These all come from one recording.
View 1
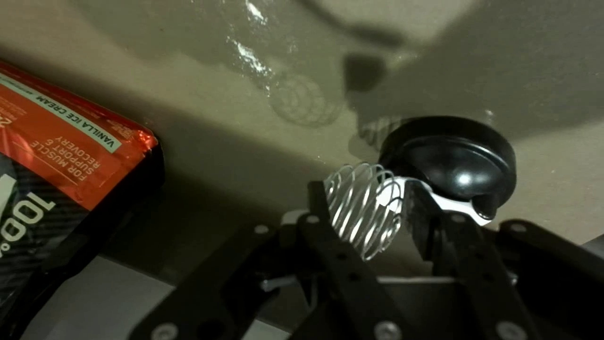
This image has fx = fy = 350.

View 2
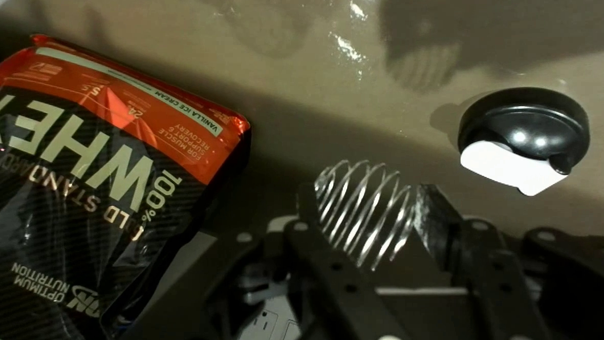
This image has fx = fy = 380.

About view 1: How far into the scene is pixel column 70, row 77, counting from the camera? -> About 33.6 cm
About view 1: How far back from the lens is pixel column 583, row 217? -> About 26.1 cm
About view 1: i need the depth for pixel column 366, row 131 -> About 26.5 cm
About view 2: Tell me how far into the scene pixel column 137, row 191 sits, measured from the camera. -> About 37.5 cm
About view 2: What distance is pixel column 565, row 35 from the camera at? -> About 25.1 cm
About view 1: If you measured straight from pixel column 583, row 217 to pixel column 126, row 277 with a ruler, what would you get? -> About 45.7 cm
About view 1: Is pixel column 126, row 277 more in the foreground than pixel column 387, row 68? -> No
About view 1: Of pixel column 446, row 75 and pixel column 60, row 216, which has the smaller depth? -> Pixel column 446, row 75
